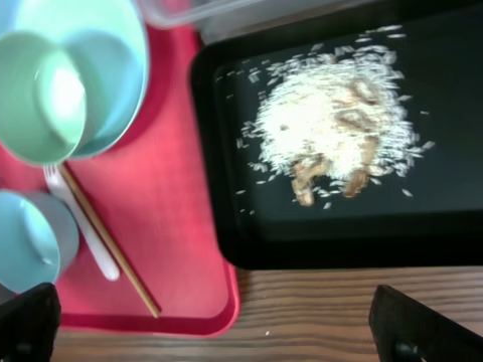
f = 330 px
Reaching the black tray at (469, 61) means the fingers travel 182 mm right, 52 mm up and 176 mm forward.
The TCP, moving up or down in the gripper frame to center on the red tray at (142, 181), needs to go 69 mm down.
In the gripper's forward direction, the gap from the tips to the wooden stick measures 241 mm.
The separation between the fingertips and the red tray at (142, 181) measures 253 mm.
